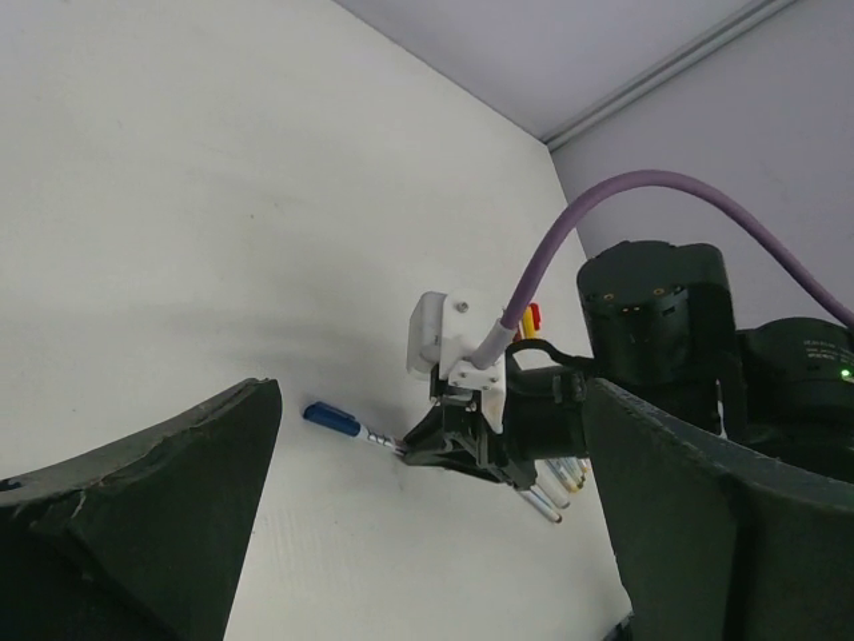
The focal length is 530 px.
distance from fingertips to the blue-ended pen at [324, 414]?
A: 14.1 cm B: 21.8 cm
B
